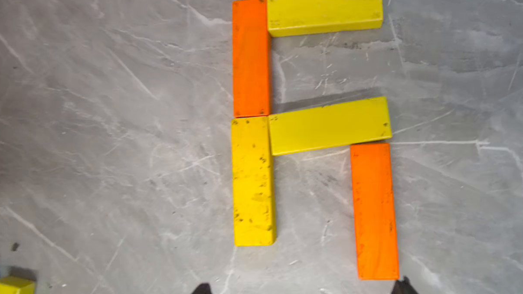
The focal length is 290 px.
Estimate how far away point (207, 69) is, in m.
0.251
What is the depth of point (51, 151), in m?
0.262
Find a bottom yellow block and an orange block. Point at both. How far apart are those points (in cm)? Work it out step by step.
Bottom yellow block: pixel (254, 213), depth ≈ 22.0 cm
Orange block: pixel (375, 227), depth ≈ 20.9 cm
Difference in the image plane ≈ 8.9 cm
Depth difference = 22.0 - 20.9 = 1.1 cm
Distance = sqrt(difference in the image plane^2 + depth difference^2) = sqrt(8.9^2 + 1.1^2) = 9.0 cm
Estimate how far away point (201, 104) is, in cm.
24.8
